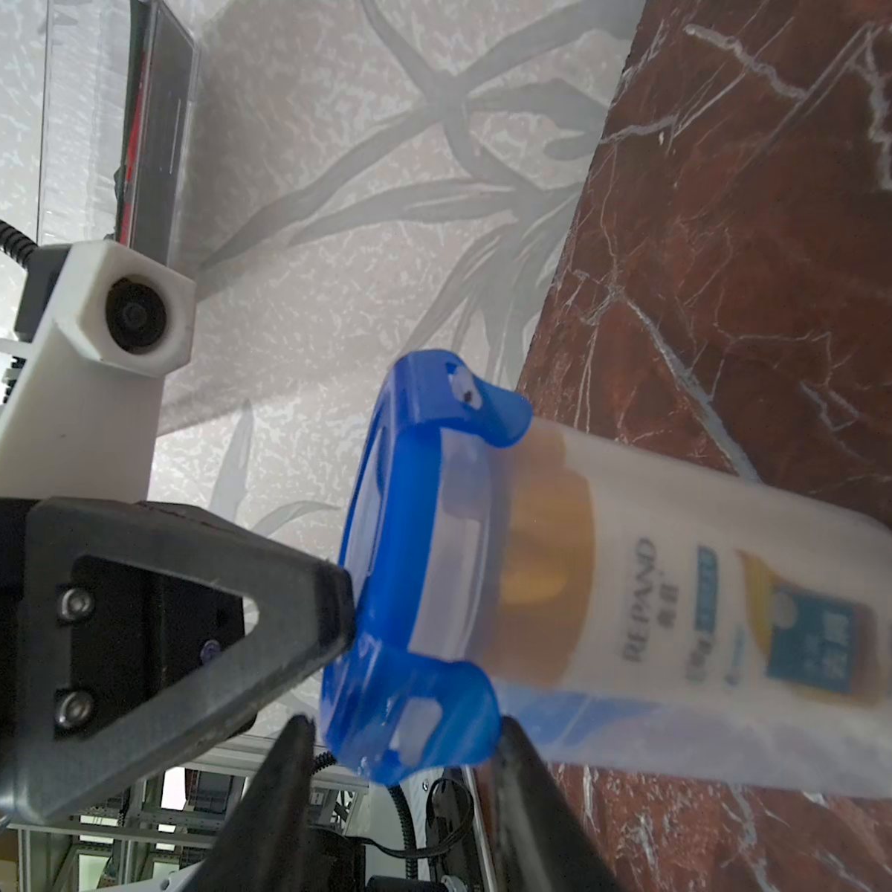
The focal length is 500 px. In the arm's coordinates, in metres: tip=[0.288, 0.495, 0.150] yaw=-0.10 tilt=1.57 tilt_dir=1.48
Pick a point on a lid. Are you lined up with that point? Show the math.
Lid: at (409, 708)
Where the gripper would land, going straight down: (398, 735)
Offset right in the image ≈ 0.009 m
Offset up in the image ≈ -0.001 m
Image right, in the arm's axes = (cos(yaw), sin(yaw)) = (cos(-0.10), sin(-0.10)) = (0.995, -0.100)
Image up, in the arm's axes = (-sin(yaw), cos(yaw)) = (0.100, 0.995)
Move = offset right × image right + offset up × image up = 0.009 × (0.995, -0.100) + (-0.001) × (0.100, 0.995) = (0.009, -0.002) m
Target = tip + move = (0.288, 0.495) + (0.009, -0.002) = (0.297, 0.493) m
Distance to move = √(0.009² + (-0.002)²) = 0.009 m
Lined up (within 0.02 m)? 0.009 < 0.02, so yes
